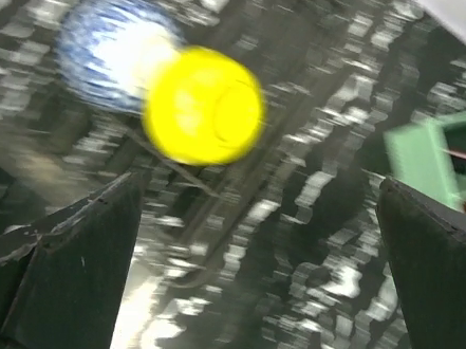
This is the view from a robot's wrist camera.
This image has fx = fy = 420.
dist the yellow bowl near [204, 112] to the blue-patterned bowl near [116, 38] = 10 cm
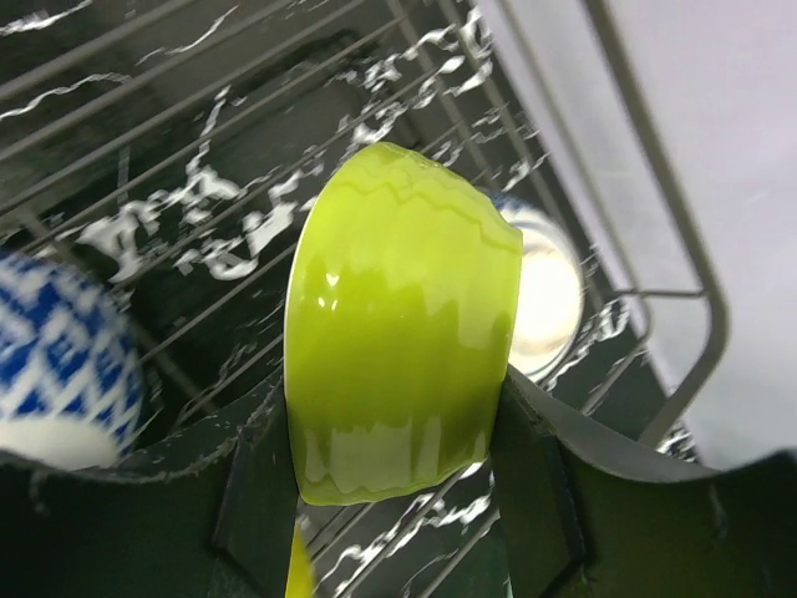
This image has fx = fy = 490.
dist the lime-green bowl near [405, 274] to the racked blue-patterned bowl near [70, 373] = 10 cm
